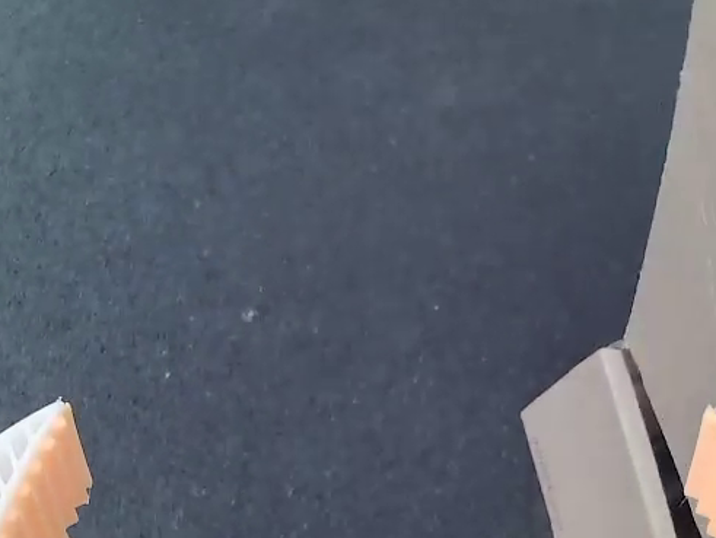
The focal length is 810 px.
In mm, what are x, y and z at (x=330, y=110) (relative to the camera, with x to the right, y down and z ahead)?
(-11, -63, 315)

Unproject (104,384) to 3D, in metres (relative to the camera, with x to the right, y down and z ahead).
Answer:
(-0.090, 0.040, 0.270)

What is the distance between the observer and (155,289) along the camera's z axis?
0.932 ft

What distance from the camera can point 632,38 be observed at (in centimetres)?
34.0

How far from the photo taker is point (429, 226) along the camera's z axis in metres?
0.30

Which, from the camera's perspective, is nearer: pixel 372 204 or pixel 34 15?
pixel 372 204

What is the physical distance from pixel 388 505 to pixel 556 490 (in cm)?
5.6

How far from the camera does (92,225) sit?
0.958ft

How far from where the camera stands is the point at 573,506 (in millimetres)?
234

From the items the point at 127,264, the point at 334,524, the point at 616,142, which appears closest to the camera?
the point at 334,524

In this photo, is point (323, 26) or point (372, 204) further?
point (323, 26)

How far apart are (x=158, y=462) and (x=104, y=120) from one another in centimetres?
14.0

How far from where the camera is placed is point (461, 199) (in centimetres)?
30.4

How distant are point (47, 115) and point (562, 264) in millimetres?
217

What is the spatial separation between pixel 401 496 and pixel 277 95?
0.533ft

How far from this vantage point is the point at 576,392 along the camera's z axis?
209mm

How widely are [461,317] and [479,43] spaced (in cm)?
12.4

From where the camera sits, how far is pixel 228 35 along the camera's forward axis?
1.069 feet

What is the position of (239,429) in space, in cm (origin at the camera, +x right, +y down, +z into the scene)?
(-4.1, 5.4, 26.8)

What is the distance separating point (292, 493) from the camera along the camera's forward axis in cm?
26.1

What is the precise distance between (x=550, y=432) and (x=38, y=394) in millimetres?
178

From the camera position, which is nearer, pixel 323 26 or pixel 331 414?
pixel 331 414

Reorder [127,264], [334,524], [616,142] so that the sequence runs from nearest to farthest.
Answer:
[334,524] → [127,264] → [616,142]
